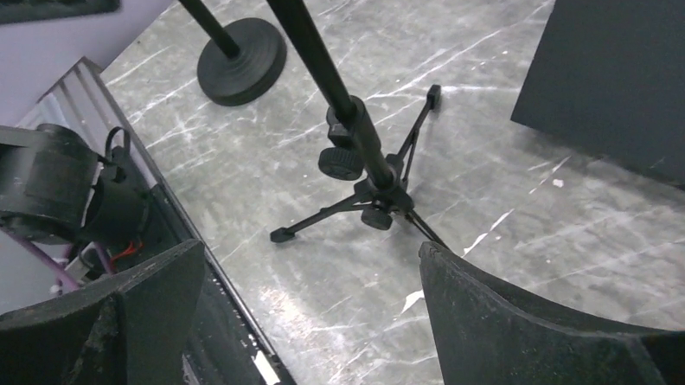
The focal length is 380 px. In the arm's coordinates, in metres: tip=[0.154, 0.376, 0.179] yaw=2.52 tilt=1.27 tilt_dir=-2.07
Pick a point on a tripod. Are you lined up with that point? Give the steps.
Tripod: at (380, 198)
Where the gripper would land if lowered vertically: (392, 298)
Offset right in the image ≈ 0.009 m, after correcting for the viewing angle (in raw pixels, the point is left of the landing spot)
Offset up in the image ≈ 0.058 m
Image right, in the arm's axes = (cos(yaw), sin(yaw)) = (cos(2.52), sin(2.52)) = (-0.813, 0.582)
Image up, in the arm's axes = (-sin(yaw), cos(yaw)) = (-0.582, -0.813)
Move = offset right × image right + offset up × image up = 0.009 × (-0.813, 0.582) + 0.058 × (-0.582, -0.813) = (-0.041, -0.042) m
New position = tip + move = (0.154, 0.376) + (-0.041, -0.042) = (0.113, 0.334) m
Distance to move = √((-0.041)² + (-0.042)²) = 0.059 m
Lined up (within 0.02 m)? 0.059 ≥ 0.02, so no
